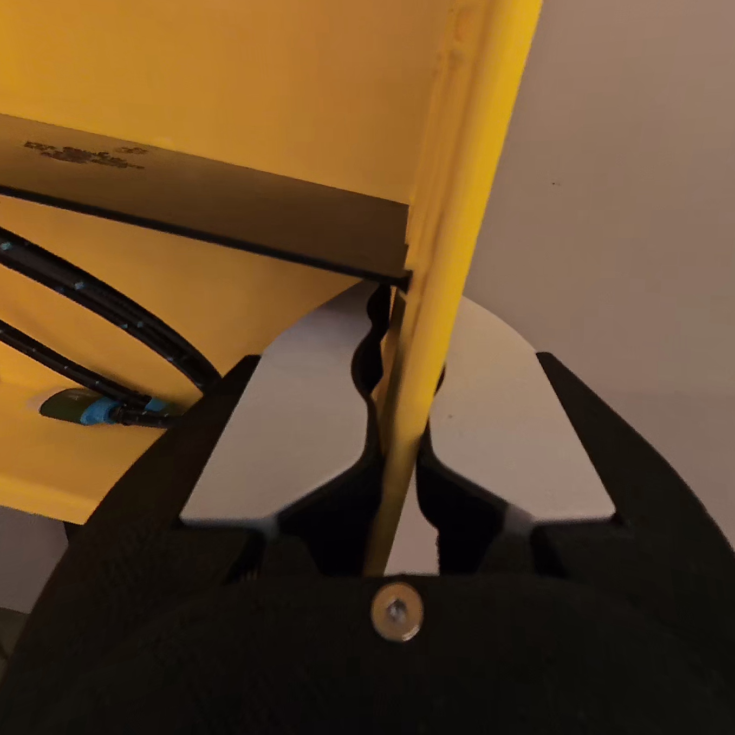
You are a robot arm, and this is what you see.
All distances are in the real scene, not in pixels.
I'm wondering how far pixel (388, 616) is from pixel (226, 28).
0.167m
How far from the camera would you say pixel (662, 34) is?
0.112m
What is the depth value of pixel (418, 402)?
0.082m
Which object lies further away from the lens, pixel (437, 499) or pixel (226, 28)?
Pixel (226, 28)
